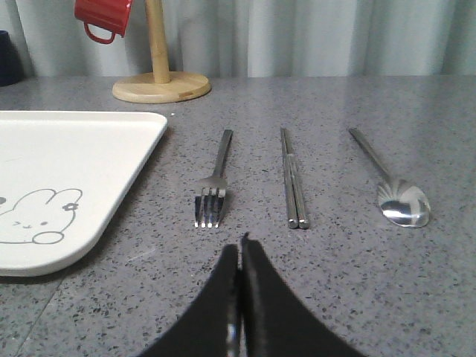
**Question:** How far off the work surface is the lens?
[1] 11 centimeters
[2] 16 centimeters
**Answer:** 2

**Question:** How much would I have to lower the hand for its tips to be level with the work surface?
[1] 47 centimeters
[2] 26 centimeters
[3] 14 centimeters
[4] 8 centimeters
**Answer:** 4

